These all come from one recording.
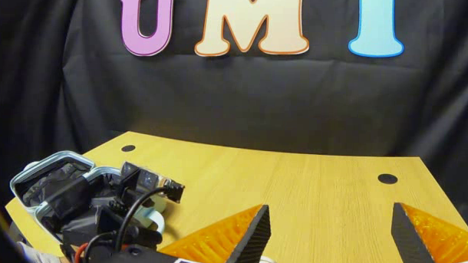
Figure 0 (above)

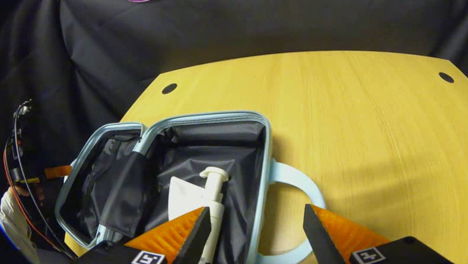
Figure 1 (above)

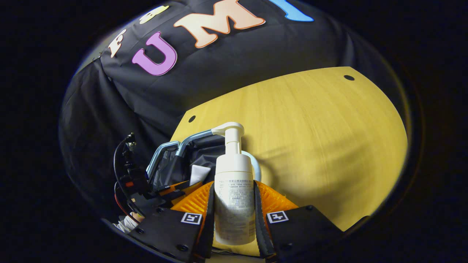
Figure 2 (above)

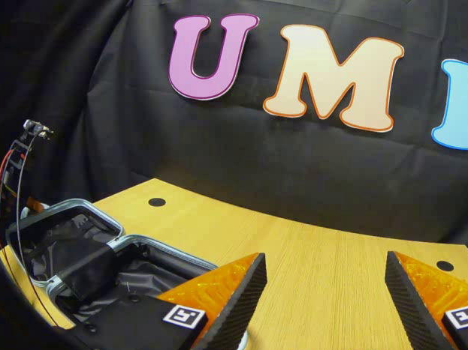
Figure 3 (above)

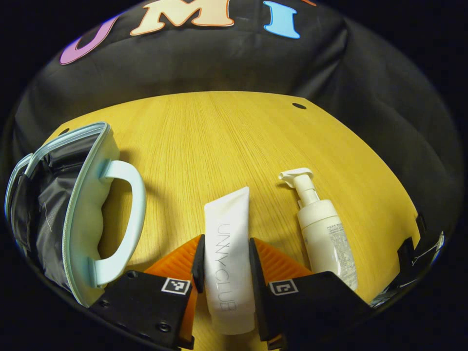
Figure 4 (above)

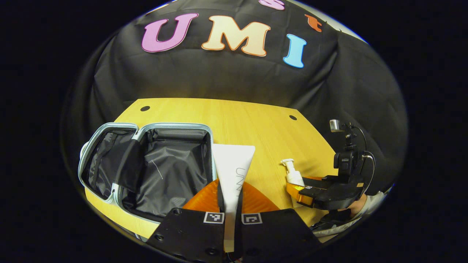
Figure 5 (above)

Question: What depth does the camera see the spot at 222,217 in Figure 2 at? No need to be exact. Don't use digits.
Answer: nine centimetres

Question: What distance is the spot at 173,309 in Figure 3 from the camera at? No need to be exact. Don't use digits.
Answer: nine centimetres

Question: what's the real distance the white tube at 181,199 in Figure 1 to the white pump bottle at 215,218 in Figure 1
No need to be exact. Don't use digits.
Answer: seven centimetres

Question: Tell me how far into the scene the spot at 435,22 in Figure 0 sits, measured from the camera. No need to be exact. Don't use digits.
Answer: fifty centimetres

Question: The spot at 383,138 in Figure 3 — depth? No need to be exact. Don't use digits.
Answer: fifty-eight centimetres

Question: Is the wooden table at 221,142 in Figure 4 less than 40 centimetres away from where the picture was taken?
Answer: yes

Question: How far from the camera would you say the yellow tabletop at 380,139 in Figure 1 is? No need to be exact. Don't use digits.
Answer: twenty-six centimetres

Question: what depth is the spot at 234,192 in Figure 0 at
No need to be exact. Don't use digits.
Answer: sixty-six centimetres

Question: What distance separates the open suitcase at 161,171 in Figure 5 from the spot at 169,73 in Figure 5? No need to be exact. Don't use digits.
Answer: fifty-six centimetres

